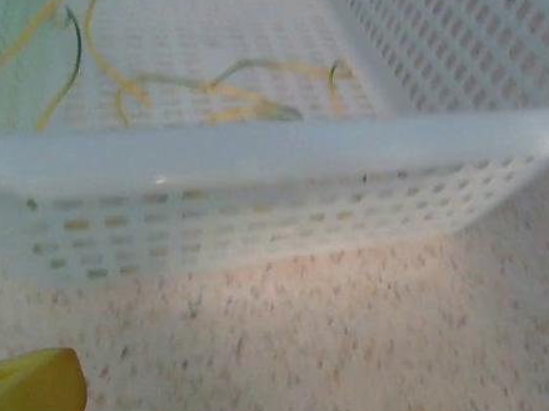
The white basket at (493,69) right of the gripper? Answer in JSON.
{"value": true}
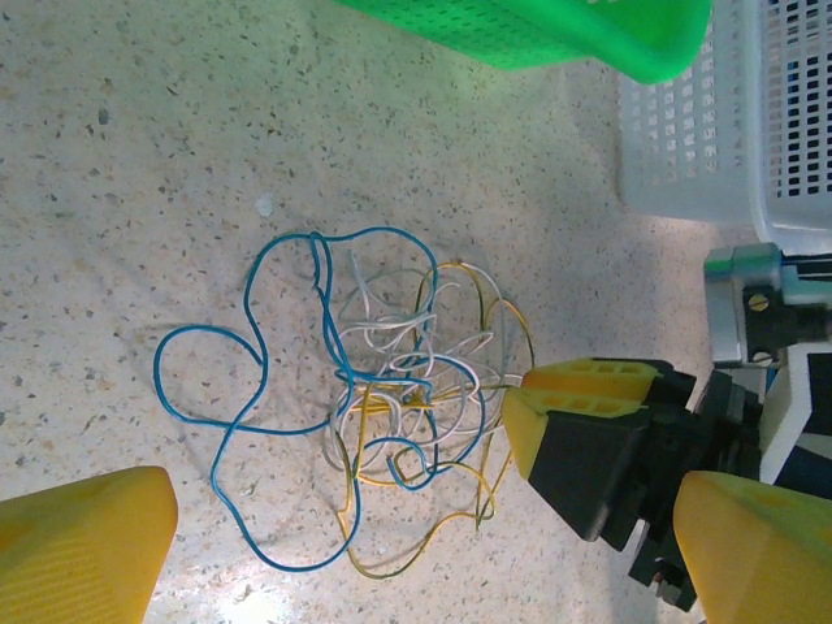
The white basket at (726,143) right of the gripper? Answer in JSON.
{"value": true}
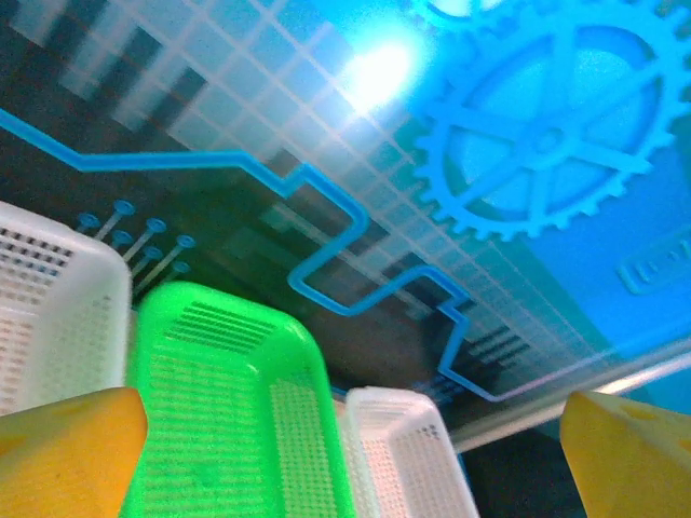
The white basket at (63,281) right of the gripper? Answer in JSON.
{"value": false}
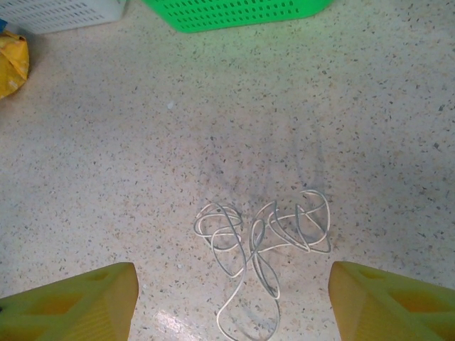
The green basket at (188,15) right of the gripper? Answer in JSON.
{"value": false}
